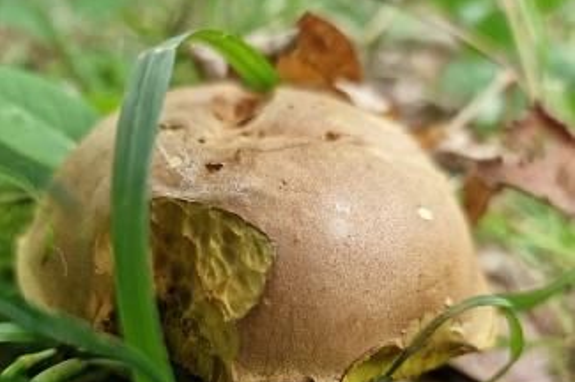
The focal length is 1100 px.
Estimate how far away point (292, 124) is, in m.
0.215
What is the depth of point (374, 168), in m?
0.202
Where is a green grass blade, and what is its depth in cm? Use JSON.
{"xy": [140, 232], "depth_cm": 16.2}
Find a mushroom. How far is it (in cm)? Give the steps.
Position in the image: (273, 243)
Endpoints: (43, 207), (482, 275)
Span in pixels = sqrt((482 - 43)**2 + (275 - 207)**2) = 444 px
True span ~ 7.9 cm
Depth = focal length * true span / span in pixels = 1100 * 7.9 / 444 = 19.6 cm
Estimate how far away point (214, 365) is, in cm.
19.4
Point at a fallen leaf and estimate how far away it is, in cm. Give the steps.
Position in the image: (319, 55)
Endpoints: (283, 53), (360, 64)
Span in pixels = sqrt((360 - 283)**2 + (64 - 53)**2) = 78 px
True span ~ 1.9 cm
Depth = focal length * true span / span in pixels = 1100 * 1.9 / 78 = 26.8 cm
